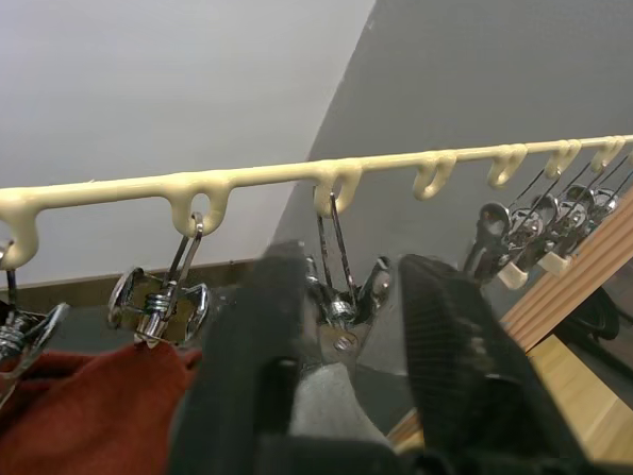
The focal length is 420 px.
Let me know the depth of the spot at 9,80. Roughly is fine. Answer: 59cm
What is the true 3D distance from the spot at 248,326 to the spot at 592,28? Roughly is fine. Answer: 71cm
Report the point-to-point distance between the spot at 9,80 and the spot at 265,408. Roughly is fine. Answer: 73cm
For this image, determine the depth of the spot at 216,453. Roughly is fine. Answer: 6cm
What's the depth of the spot at 248,326 in this frame? Roughly is fine. Answer: 7cm
Compared to the spot at 145,277, how much farther from the lens is the spot at 592,28? Roughly is fine. Answer: 41cm
Range to the spot at 13,215? Roughly is fine. Answer: 10cm
How far away does the spot at 265,408 sit from the point where this was shot? Roughly is fine. Answer: 6cm
